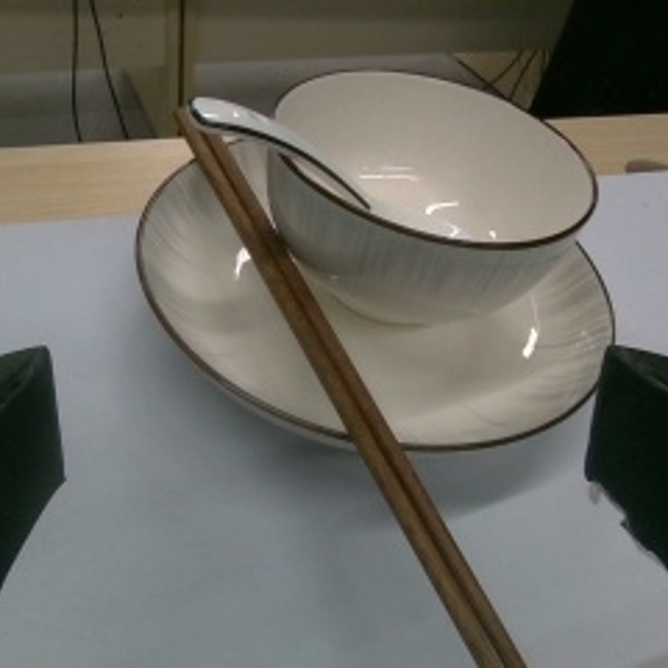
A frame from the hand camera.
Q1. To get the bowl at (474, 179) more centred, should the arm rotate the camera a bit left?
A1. No

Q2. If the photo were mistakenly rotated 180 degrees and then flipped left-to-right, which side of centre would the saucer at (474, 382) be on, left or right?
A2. Right

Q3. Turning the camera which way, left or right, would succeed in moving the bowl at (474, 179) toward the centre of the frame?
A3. Right

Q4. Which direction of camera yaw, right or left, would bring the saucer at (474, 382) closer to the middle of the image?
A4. Right

